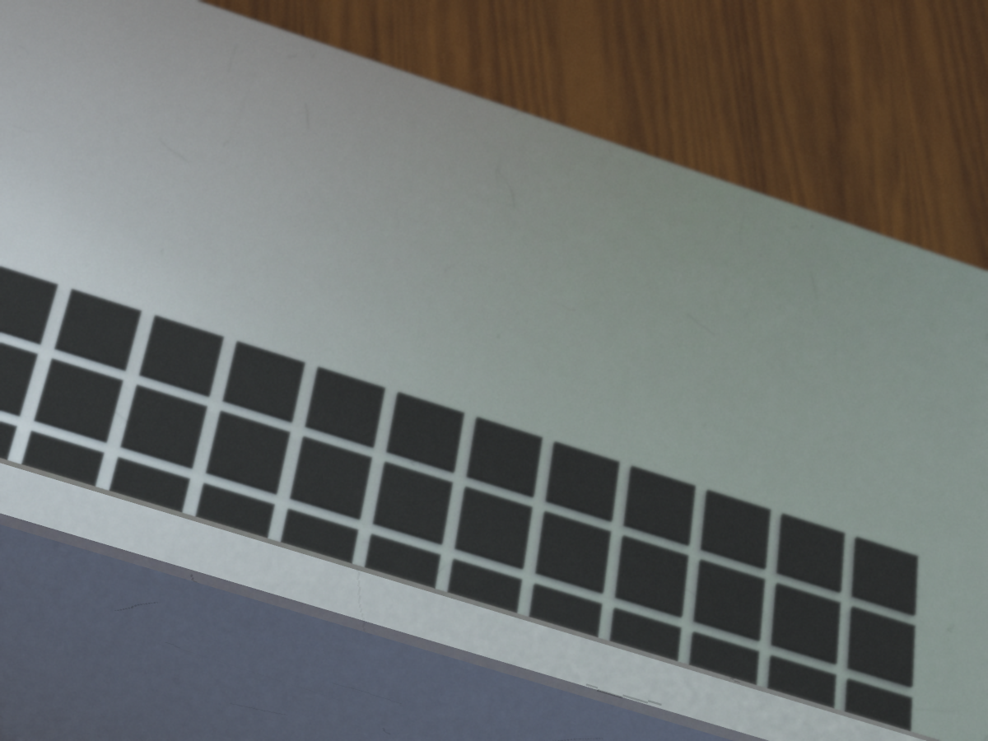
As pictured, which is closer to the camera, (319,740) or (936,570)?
(319,740)

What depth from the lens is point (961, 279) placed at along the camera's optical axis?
66.5 cm

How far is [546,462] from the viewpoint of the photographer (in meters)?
0.590

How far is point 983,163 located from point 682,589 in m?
0.187

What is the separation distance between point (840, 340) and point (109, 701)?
0.312m

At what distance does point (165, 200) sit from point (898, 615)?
0.193 meters

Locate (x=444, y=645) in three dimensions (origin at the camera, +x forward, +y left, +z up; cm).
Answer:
(31.8, 0.6, -3.4)

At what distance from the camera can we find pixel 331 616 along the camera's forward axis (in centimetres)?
31.6

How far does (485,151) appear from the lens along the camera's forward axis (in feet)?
2.076

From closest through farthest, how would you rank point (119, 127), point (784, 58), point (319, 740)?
point (319, 740) → point (119, 127) → point (784, 58)

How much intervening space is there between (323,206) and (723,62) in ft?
0.460

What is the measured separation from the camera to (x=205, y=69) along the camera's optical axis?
616 millimetres

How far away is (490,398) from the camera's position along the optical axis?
59.4 cm

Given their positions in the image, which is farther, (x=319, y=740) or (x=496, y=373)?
(x=496, y=373)

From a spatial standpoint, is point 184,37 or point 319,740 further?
point 184,37

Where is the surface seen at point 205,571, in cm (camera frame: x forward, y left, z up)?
(31.2, 3.5, -2.4)

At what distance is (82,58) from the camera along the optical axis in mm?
605

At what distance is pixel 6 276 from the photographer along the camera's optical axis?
56.6 centimetres

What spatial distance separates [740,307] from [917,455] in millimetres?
56

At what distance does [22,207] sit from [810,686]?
20.5 centimetres

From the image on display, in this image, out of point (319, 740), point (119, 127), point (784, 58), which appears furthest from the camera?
point (784, 58)

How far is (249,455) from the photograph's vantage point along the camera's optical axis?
563 mm

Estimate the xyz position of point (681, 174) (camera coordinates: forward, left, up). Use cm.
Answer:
(65.1, -4.7, 4.9)
